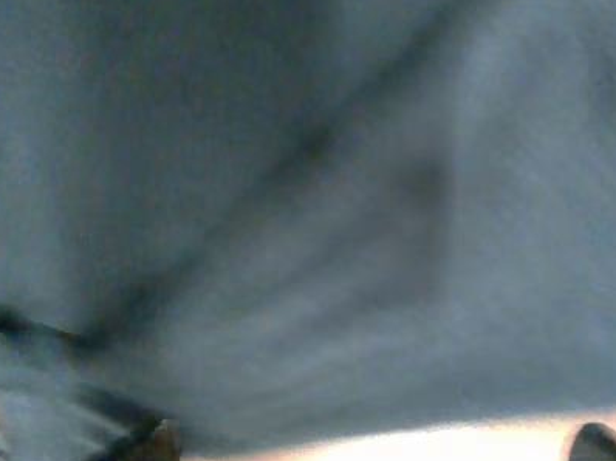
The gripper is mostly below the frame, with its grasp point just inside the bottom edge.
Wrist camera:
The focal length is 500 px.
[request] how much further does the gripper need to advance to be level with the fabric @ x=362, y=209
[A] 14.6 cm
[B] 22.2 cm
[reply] A
